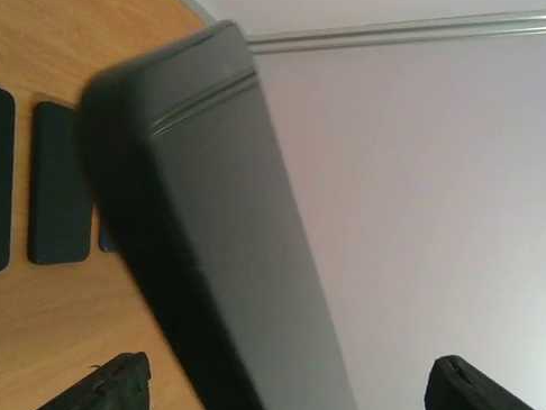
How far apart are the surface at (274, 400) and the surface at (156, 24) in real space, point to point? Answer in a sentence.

Measured in 3D, the distance from the surface at (274, 400) to the surface at (156, 24) is 59.7 centimeters.

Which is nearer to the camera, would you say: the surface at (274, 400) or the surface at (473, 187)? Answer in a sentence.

Of the two, the surface at (274, 400) and the surface at (473, 187), the one nearest the camera is the surface at (274, 400).

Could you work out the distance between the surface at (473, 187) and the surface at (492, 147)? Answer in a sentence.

The vector from the surface at (473, 187) to the surface at (492, 147) has a length of 7.2 centimeters.

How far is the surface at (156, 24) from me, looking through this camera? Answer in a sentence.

The surface at (156, 24) is at a depth of 57.8 centimeters.

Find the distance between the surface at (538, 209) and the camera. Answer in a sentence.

In this image, the depth of the surface at (538, 209) is roughly 71.3 centimeters.

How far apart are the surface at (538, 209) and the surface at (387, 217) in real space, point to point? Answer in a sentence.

Taking depth into account, the surface at (538, 209) and the surface at (387, 217) are 24.7 centimeters apart.

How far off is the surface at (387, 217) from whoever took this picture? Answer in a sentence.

From where the picture was taken, the surface at (387, 217) is about 78.9 centimeters away.

